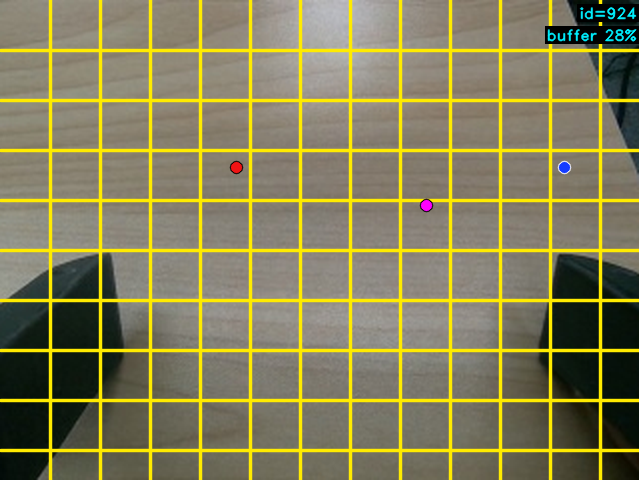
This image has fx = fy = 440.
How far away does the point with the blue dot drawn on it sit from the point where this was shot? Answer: 0.123m.
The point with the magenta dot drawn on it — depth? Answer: 0.115m.
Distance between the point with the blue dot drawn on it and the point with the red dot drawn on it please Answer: 0.090m.
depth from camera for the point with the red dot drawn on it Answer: 0.117m.
